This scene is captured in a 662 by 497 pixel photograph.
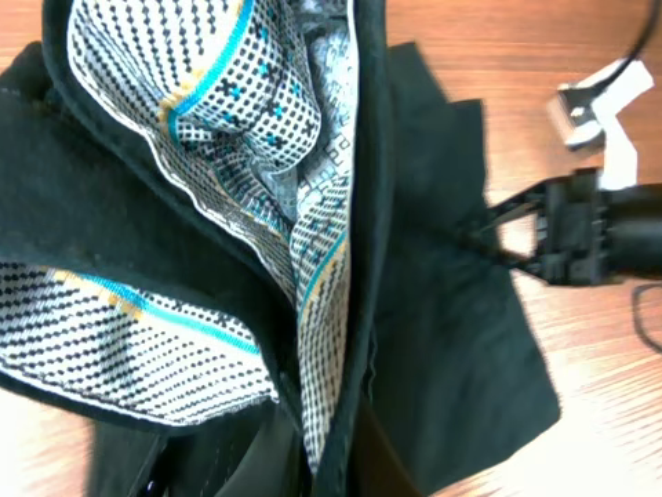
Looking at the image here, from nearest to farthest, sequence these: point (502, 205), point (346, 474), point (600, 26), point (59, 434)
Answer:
point (346, 474), point (59, 434), point (502, 205), point (600, 26)

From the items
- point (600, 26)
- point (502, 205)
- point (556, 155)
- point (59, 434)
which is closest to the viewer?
point (59, 434)

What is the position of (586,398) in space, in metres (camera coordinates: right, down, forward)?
(0.215, 0.126, 0.374)

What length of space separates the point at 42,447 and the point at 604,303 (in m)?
0.428

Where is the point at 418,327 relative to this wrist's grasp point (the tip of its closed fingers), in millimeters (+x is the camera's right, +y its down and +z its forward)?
(65, 23, 228)

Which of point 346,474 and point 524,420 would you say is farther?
point 524,420

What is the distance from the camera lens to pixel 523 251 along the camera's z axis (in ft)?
1.187

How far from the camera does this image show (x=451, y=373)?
328 millimetres

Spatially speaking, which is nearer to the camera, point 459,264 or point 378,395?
point 378,395

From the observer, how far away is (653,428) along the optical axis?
1.304ft

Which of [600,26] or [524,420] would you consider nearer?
[524,420]

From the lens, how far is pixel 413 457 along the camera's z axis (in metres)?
0.310

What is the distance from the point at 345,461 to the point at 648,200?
0.834ft

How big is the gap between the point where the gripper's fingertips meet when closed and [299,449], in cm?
2.7

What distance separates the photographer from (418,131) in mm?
338

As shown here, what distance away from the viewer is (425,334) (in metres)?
0.324

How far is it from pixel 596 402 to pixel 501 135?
0.782 ft

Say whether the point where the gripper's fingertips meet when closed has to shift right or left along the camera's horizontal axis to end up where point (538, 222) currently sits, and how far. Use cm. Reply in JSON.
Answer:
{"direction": "right", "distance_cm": 13.1}

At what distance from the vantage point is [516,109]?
374 mm

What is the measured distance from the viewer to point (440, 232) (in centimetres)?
33.7

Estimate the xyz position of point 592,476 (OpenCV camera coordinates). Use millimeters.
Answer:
(217, 190, 369)

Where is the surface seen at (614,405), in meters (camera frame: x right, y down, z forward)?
(0.244, 0.135, 0.384)

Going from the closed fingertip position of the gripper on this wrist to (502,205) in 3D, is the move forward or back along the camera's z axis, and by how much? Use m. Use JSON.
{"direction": "forward", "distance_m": 0.209}

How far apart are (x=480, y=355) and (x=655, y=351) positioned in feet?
0.643

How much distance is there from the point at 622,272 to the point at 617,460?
0.728 feet

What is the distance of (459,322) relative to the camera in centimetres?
33.6

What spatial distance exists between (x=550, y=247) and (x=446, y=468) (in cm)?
17.2
